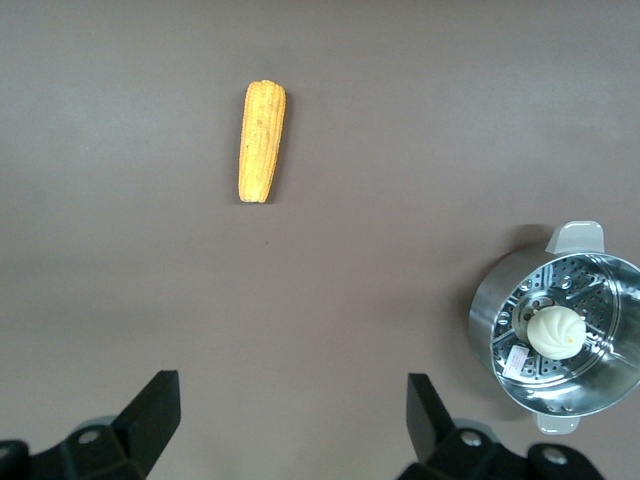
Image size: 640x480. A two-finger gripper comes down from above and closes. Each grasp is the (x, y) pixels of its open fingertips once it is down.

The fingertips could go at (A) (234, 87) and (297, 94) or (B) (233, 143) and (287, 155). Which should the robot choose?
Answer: B

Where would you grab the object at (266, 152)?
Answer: [[236, 140], [287, 148]]

